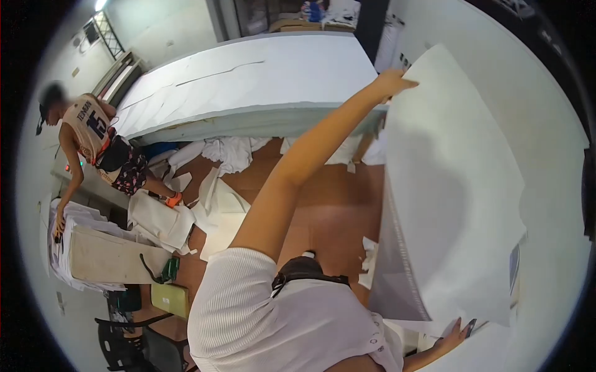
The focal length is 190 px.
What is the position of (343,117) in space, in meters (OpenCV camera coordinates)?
(0.061, -0.124, 0.293)

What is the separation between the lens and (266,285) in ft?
0.60

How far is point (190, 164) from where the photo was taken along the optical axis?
1650 mm

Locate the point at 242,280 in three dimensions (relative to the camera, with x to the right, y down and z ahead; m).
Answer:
(-0.062, 0.085, 0.161)

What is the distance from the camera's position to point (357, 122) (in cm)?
30.0

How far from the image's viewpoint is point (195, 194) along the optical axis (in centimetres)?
153.3

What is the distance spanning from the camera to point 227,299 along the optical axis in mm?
140

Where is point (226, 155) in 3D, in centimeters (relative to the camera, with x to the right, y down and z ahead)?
(-72.8, -33.4, 159.9)

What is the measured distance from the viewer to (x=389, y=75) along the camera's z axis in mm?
282

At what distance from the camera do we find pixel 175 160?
161.6 centimetres

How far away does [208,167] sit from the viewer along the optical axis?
5.256 feet

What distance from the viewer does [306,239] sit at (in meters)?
1.43
